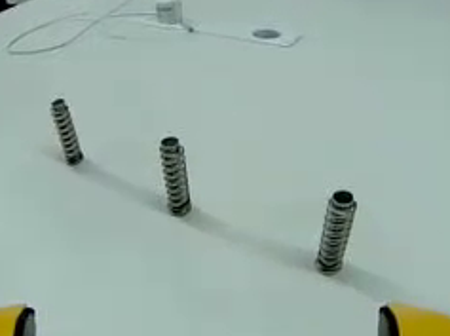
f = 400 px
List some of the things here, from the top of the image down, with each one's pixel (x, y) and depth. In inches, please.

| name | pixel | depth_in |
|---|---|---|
| metal spring | [61, 116] | 12.2 |
| metal spring | [171, 154] | 9.9 |
| metal spring | [340, 211] | 7.6 |

